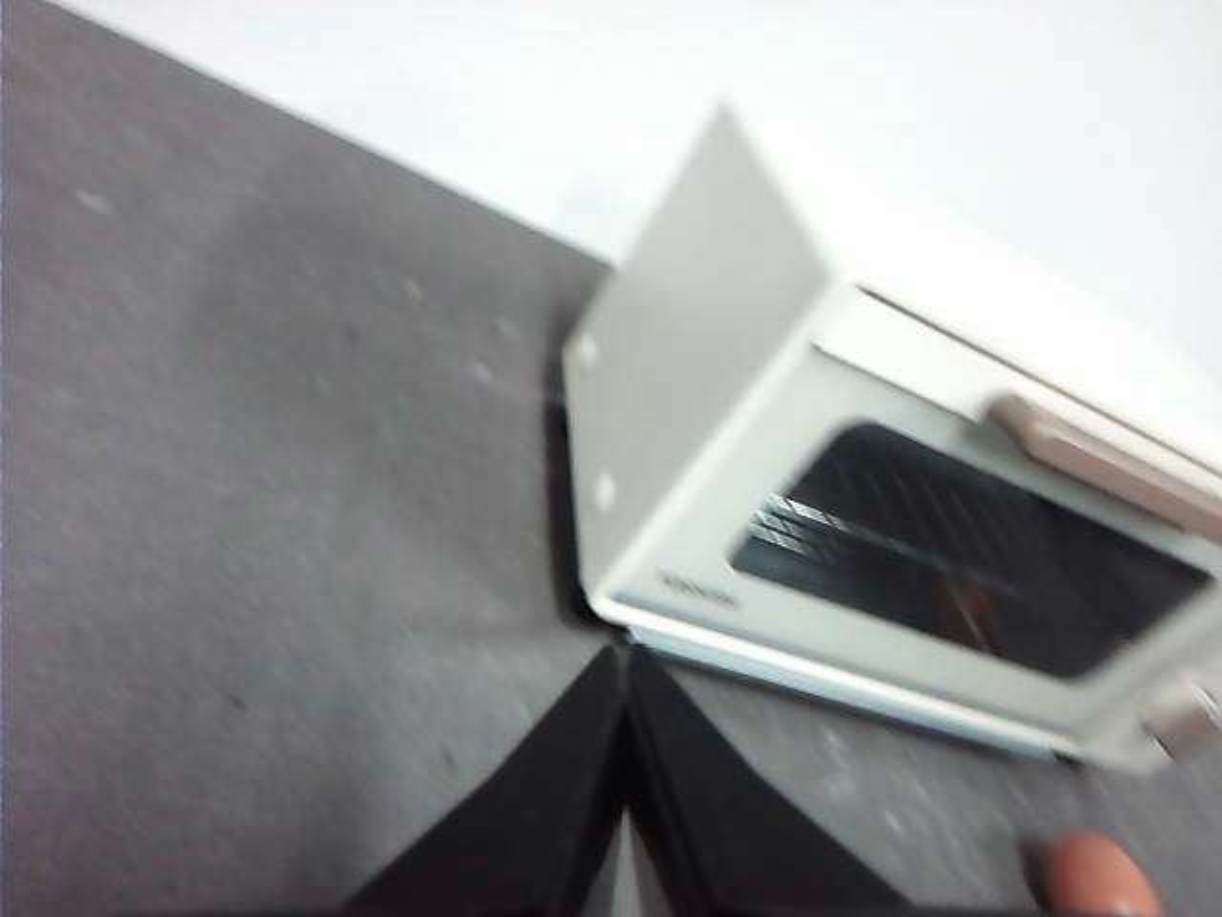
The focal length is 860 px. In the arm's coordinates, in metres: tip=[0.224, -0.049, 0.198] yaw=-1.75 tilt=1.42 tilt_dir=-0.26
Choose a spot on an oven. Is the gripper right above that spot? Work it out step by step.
Oven: pixel (804, 461)
Where the gripper would land: below the image
Offset right in the image ≈ 0.095 m
Offset up in the image ≈ 0.188 m
Image right, in the arm's axes = (cos(yaw), sin(yaw)) = (cos(-1.75), sin(-1.75)) = (-0.178, -0.984)
Image up, in the arm's axes = (-sin(yaw), cos(yaw)) = (0.984, -0.178)
Move = offset right × image right + offset up × image up = 0.095 × (-0.178, -0.984) + 0.188 × (0.984, -0.178) = (0.168, -0.127) m
Target = tip + move = (0.224, -0.049) + (0.168, -0.127) = (0.392, -0.176) m
Length of the move = √(0.168² + (-0.127)²) = 0.211 m
Lined up (within 0.02 m)? 0.211 ≥ 0.02, so no
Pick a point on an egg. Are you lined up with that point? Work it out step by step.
Egg: pixel (1096, 875)
Where the gripper would land: below the image
Offset right in the image ≈ 0.324 m
Offset up in the image ≈ 0.157 m
Image right, in the arm's axes = (cos(yaw), sin(yaw)) = (cos(-1.75), sin(-1.75)) = (-0.178, -0.984)
Image up, in the arm's axes = (-sin(yaw), cos(yaw)) = (0.984, -0.178)
Move = offset right × image right + offset up × image up = 0.324 × (-0.178, -0.984) + 0.157 × (0.984, -0.178) = (0.097, -0.347) m
Target = tip + move = (0.224, -0.049) + (0.097, -0.347) = (0.321, -0.396) m
Length of the move = √(0.097² + (-0.347)²) = 0.360 m
Lined up (within 0.02 m)? 0.360 ≥ 0.02, so no
